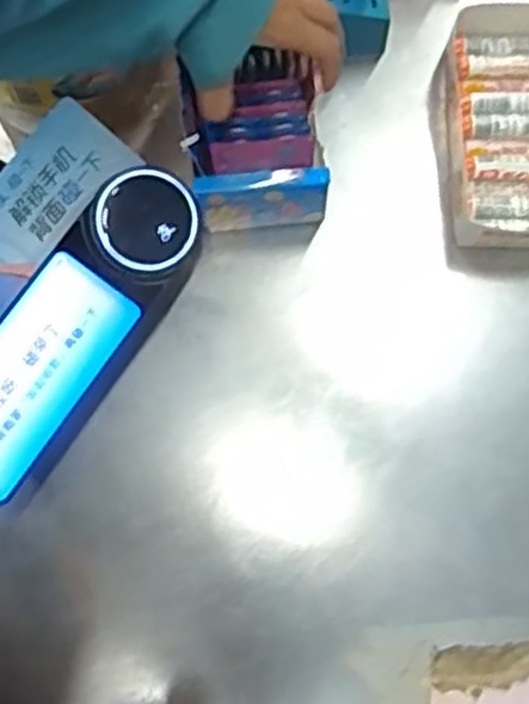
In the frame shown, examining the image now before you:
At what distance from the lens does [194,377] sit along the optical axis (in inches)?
22.53

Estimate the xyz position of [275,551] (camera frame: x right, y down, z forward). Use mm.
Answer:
(5, 128, 548)

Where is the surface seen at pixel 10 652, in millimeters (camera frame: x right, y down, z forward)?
(-166, 192, 532)

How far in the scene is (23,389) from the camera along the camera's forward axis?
51.2cm

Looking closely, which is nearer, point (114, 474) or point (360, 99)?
point (114, 474)

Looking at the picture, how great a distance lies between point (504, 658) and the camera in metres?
0.54

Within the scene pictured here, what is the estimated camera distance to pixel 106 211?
535mm

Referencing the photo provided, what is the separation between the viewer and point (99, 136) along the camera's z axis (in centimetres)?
53.0

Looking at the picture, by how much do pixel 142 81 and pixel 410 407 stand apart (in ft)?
1.05

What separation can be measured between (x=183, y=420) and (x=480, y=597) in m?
0.22

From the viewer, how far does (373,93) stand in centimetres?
63.0

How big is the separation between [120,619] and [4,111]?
369mm

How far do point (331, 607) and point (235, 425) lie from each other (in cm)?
13.0

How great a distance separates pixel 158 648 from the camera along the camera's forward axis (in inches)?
20.99

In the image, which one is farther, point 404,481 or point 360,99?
point 360,99

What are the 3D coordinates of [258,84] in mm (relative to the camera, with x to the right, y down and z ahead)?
(-5, -168, 501)

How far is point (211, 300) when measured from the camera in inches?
23.13

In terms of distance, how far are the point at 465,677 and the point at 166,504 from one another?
0.695 feet

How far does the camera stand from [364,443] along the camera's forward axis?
0.57 m

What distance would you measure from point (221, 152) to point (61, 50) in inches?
4.82
